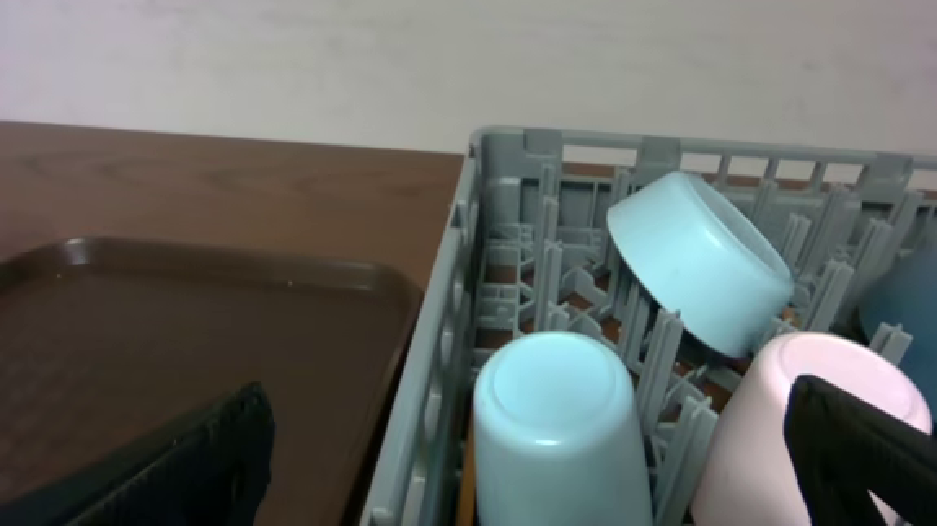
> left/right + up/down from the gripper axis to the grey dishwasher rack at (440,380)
3.2 cm to the left, 7.8 cm down
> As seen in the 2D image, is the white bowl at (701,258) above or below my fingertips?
above
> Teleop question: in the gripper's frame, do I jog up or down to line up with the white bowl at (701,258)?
down
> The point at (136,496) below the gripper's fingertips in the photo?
yes
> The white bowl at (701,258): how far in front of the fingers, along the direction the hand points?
around 17.1 cm
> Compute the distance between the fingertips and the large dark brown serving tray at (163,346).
around 32.2 cm
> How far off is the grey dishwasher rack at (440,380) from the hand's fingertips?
around 13.3 cm
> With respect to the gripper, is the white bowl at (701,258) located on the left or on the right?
right
